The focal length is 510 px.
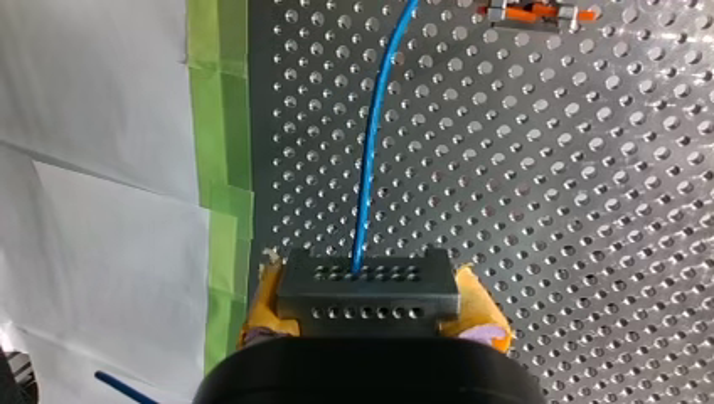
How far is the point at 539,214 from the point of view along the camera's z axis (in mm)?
368

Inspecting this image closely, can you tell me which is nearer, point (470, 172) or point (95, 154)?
point (470, 172)

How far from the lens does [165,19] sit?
391 mm

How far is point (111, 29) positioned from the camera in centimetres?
40.8

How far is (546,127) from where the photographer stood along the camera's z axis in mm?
344

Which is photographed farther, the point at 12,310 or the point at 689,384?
the point at 12,310

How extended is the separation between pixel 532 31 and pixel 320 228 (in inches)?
8.48

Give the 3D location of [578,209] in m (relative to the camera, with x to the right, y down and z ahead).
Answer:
(0.155, -0.005, 0.359)

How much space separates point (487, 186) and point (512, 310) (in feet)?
0.348

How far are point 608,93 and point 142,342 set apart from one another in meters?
0.503

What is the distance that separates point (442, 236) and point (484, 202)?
0.140 feet

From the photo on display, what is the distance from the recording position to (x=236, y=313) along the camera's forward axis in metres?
0.484

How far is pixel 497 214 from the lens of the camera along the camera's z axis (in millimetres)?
377

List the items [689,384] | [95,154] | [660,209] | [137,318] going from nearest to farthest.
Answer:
[660,209] < [689,384] < [95,154] < [137,318]

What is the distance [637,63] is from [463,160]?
12.3cm

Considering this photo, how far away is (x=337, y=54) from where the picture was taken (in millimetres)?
364

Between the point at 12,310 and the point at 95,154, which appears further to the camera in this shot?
the point at 12,310

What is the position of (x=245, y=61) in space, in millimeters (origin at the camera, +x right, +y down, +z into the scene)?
(-87, -118, 386)

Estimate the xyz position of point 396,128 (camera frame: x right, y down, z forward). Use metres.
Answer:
(0.028, -0.064, 0.373)

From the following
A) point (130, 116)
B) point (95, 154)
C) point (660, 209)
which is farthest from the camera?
point (95, 154)

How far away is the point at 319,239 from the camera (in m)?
0.429

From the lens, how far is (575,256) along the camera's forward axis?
0.373 meters

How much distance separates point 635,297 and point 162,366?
18.24 inches
